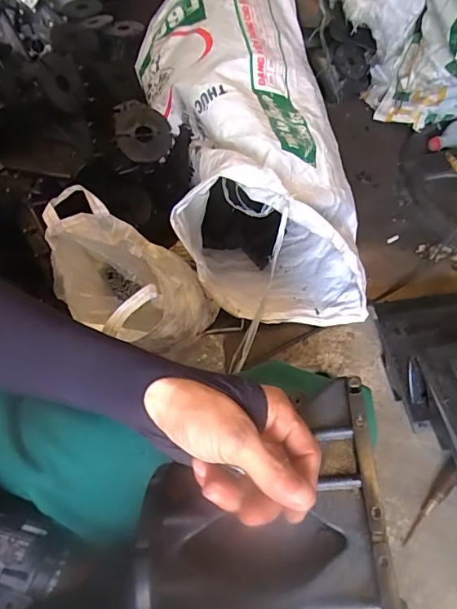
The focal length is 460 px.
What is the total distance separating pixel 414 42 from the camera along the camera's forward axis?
1.197 metres

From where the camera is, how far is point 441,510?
2.458ft

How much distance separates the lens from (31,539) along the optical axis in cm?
38.6

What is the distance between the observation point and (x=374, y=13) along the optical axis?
119.0 cm

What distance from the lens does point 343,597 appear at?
288 mm

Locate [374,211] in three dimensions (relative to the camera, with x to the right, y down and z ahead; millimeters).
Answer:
(360, -232, 1097)

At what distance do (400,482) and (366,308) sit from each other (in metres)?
0.330

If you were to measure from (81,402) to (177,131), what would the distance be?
32.82 inches

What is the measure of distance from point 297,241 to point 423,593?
2.253ft

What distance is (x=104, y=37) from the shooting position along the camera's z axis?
4.204ft

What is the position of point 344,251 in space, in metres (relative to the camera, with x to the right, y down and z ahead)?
(0.195, -0.089, 0.748)

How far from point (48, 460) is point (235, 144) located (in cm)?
60.3

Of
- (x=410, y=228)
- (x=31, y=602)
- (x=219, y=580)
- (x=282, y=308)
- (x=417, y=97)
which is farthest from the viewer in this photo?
(x=417, y=97)

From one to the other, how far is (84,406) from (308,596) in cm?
19.2

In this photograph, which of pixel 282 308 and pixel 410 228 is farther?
pixel 410 228

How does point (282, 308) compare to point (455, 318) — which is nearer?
point (455, 318)

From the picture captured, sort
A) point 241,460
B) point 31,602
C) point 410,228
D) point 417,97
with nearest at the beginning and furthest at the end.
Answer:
point 241,460 → point 31,602 → point 410,228 → point 417,97

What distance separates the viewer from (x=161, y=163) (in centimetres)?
107.0

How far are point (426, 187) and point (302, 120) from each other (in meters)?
0.421

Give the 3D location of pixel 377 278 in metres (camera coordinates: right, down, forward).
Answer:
(0.334, -0.058, 1.004)

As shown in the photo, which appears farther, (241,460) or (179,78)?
(179,78)

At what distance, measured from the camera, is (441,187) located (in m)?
1.078

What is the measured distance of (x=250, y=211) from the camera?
789mm
